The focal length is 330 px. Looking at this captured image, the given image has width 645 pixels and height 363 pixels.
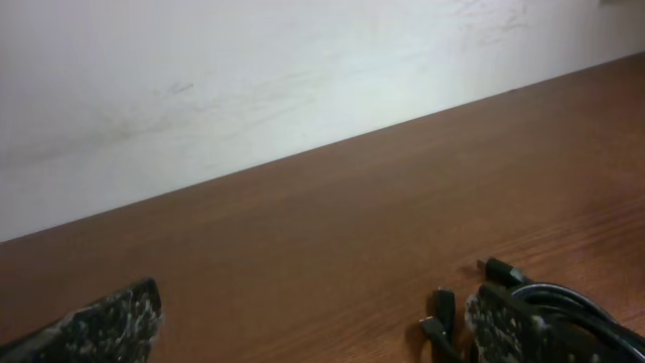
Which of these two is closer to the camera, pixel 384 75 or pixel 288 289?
pixel 288 289

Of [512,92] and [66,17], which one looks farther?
[512,92]

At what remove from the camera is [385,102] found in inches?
25.69

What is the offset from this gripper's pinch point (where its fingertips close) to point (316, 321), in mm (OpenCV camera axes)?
(-5, 93, 204)

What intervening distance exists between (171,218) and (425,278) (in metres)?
0.399

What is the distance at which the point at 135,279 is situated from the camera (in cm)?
40.2

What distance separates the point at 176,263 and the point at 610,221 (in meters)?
0.494

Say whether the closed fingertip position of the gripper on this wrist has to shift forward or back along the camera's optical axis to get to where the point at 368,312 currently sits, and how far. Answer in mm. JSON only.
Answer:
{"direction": "forward", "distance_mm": 202}

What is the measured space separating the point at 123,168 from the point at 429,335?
55.5 centimetres

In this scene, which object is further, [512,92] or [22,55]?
[512,92]

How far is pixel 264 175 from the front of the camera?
0.588 m

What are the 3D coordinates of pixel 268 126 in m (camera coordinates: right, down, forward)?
(-0.102, -0.104, 0.609)

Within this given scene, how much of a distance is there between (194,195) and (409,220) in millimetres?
379

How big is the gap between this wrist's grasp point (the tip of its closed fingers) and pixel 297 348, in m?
0.215

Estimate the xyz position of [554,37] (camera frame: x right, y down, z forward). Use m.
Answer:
(0.499, -0.311, 0.697)

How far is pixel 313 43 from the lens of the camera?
0.569 metres

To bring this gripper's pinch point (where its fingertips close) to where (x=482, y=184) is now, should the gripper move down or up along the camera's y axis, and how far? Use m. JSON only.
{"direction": "up", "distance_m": 0.031}

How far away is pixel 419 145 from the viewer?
572 millimetres

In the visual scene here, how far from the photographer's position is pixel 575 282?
0.921ft

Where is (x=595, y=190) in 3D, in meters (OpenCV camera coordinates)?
(0.320, 0.009, 0.381)

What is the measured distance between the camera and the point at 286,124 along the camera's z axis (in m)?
0.616

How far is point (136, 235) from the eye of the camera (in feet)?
1.624

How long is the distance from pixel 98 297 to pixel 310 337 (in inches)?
10.84

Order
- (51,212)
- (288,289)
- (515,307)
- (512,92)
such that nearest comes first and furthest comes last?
1. (515,307)
2. (288,289)
3. (51,212)
4. (512,92)

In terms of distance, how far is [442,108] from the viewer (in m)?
0.694

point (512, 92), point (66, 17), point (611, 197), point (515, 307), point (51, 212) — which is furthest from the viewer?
point (512, 92)

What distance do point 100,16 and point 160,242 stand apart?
1.121ft
